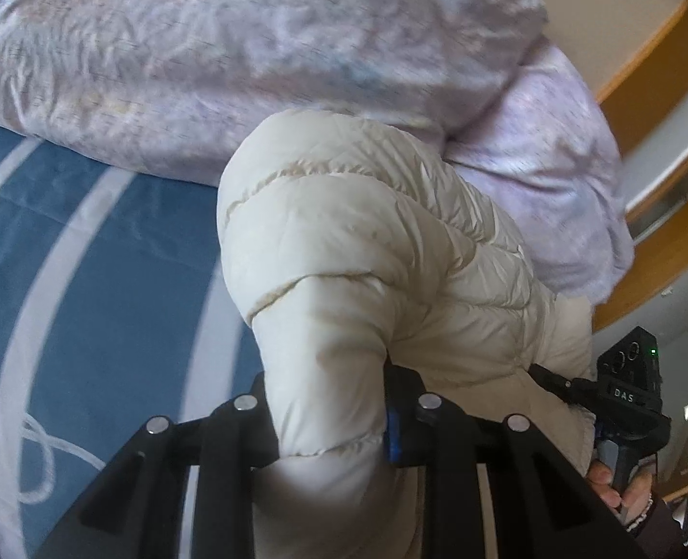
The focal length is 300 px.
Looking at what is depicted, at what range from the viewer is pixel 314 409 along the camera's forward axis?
7.4cm

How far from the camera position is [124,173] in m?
0.198

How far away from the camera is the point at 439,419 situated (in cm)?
7.2

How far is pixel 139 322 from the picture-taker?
6.34 inches

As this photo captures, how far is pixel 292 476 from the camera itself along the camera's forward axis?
0.068m

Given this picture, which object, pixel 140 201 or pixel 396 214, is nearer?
pixel 396 214

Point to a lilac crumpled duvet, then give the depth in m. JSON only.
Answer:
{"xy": [242, 55], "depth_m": 0.165}

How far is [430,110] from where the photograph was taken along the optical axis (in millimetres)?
226

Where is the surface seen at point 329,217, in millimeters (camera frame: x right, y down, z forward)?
(-5, -20, 97)

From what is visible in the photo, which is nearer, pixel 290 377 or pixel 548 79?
pixel 290 377

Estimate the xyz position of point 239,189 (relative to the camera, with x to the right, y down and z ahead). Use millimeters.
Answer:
(-41, -36, 109)

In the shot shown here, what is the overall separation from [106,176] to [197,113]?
0.101m

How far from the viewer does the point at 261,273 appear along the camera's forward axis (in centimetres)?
9.5

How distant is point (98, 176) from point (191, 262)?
12.7 cm

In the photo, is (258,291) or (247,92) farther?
(247,92)

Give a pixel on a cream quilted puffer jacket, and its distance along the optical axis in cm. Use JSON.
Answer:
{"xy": [364, 228], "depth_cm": 10.1}

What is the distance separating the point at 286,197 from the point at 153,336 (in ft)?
0.454

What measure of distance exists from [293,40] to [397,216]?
0.168 meters

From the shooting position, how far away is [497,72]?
0.726 feet
